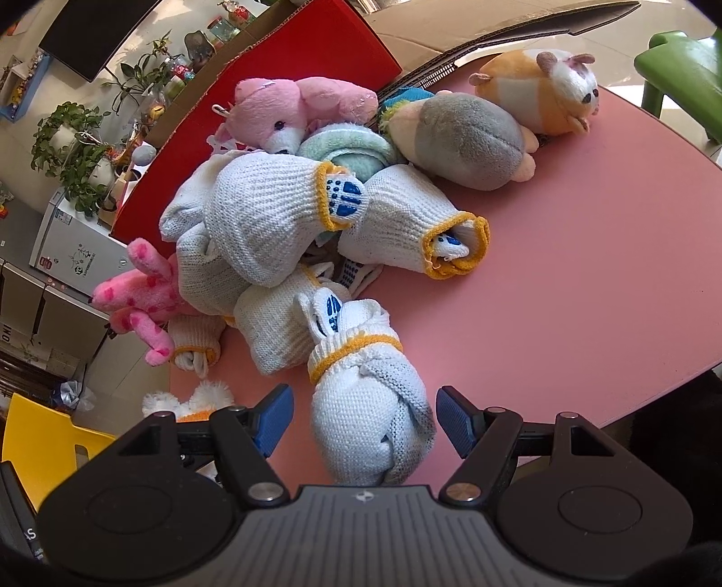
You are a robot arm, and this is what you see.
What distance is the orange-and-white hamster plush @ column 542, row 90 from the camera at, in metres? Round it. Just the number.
0.16
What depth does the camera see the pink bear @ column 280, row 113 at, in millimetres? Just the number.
182
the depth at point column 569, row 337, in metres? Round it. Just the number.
0.15
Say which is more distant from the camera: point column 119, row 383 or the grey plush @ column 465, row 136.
point column 119, row 383
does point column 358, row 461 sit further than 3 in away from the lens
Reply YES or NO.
YES
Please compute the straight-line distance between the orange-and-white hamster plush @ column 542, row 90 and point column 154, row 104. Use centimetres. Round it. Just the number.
170
